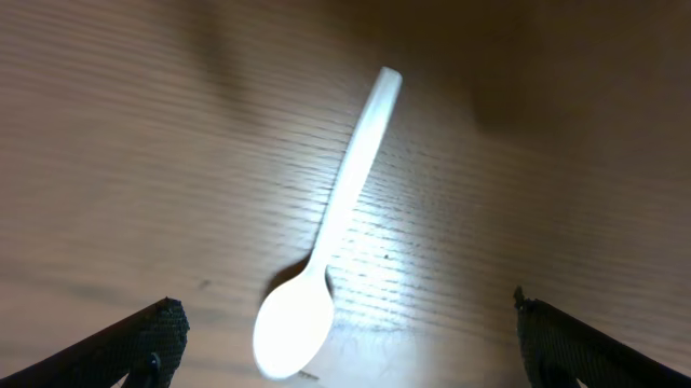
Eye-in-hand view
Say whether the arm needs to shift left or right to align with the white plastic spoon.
left

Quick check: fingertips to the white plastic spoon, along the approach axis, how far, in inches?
2.8 inches

